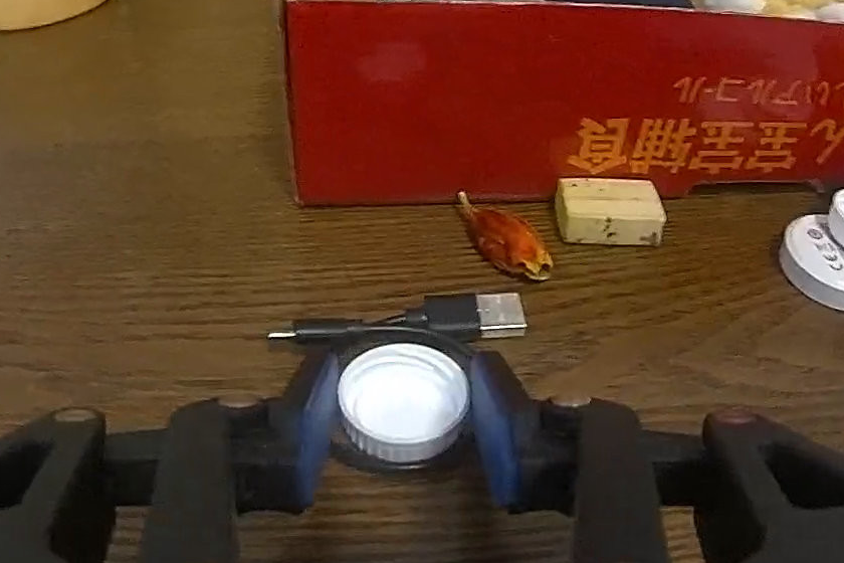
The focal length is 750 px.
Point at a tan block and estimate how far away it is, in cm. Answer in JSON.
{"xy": [610, 208], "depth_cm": 22.1}
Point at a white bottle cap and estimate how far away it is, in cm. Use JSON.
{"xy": [404, 399], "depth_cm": 15.7}
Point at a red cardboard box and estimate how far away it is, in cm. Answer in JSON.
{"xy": [663, 116], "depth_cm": 22.3}
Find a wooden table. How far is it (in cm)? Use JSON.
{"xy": [10, 236], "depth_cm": 22.3}
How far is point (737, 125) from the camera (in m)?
0.23
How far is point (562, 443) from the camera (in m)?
0.10
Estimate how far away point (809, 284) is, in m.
0.20
